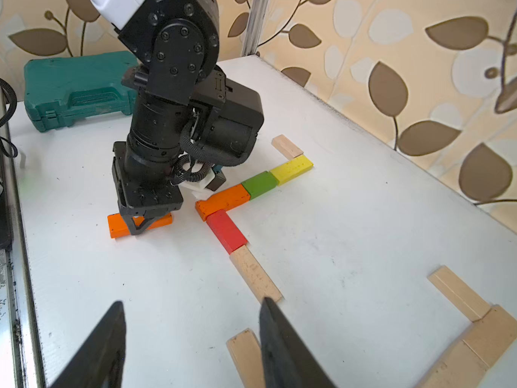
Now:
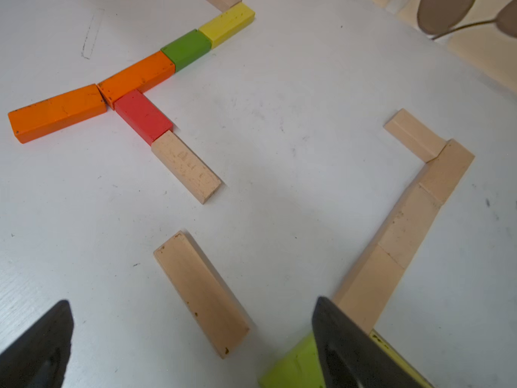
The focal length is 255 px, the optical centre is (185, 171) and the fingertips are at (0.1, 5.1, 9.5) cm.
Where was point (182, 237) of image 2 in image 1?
[250, 334]
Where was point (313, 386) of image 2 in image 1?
out of view
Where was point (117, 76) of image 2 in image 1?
[210, 198]
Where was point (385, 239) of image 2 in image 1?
[429, 386]
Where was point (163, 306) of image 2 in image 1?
out of view
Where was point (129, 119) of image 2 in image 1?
[215, 231]
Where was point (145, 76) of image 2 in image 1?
[228, 200]
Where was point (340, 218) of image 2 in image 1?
[384, 354]
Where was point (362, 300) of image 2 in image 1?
out of view
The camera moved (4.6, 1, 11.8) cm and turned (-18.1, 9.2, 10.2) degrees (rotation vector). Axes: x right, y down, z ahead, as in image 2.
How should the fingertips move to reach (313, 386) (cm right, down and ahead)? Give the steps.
In image 1: out of view, so can't triangulate
Depth by eye ≈ 18.3 cm
Right of the camera ≈ 9.1 cm
Down from the camera ≈ 14.5 cm
Offset = (right, down, depth) − fingertips = (9.1, 14.5, 18.3) − (0.1, 5.1, 9.5) = (9.0, 9.4, 8.8) cm
Is that point where the fingertips would close? no
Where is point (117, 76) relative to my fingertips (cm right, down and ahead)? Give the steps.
In image 1: (210, 198)
Lens distortion: small
Without the rotation = (210, 198) rotated by (18.1, -9.2, -10.2) degrees = (166, 116)
Parallax in x = 166 − 117 = 49 px
Pixels from centre = 166 − 185 = -19 px
Depth = (focal length × move right − pixels from centre × move ahead) ÷ parallax = (255 × 4.6 − (-19) × 11.8) ÷ 49 = (1173 − (-224.2)) ÷ 49 = 1397.2 ÷ 49 = 28.5 cm
Right of the camera ≈ -7.6 cm
Down from the camera ≈ -9.9 cm
Offset = (right, down, depth) − fingertips = (-7.6, -9.9, 28.5) − (0.1, 5.1, 9.5) = (-7.7, -15.0, 19.0) cm
Is that point where the fingertips would close? no
